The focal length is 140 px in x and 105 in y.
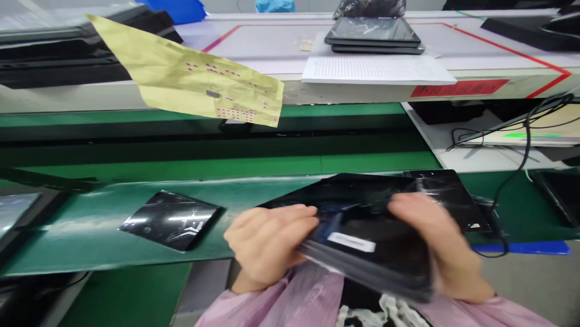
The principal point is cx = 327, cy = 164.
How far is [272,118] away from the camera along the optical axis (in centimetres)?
27.0

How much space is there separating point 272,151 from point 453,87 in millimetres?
735

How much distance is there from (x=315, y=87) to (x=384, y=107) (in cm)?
79.0

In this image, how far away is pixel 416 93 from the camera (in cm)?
23.6

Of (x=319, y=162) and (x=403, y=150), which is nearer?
(x=319, y=162)

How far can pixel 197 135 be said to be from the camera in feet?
2.594

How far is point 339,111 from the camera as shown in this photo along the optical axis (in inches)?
30.51

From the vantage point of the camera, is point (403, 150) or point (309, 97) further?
point (403, 150)

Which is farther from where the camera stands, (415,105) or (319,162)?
(415,105)

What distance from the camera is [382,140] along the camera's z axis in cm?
77.0

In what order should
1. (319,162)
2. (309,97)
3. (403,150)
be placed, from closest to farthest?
(309,97)
(319,162)
(403,150)

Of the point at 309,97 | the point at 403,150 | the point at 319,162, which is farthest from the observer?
the point at 403,150

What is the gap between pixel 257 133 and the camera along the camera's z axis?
76.2 cm

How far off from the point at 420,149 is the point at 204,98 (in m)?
0.882

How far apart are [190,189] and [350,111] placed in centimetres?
87.6

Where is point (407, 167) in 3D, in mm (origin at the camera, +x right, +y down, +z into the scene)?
(357, 20, 640)

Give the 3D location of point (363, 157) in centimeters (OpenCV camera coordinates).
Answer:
(17.8, -3.7, 71.1)

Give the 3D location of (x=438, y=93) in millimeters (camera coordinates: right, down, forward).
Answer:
(184, -155, 240)

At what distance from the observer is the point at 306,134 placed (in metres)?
0.755

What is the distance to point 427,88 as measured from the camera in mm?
230

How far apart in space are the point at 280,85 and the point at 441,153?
774 millimetres

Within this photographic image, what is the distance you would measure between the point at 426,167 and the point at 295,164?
59.8 centimetres

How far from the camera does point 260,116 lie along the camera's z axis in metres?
0.265
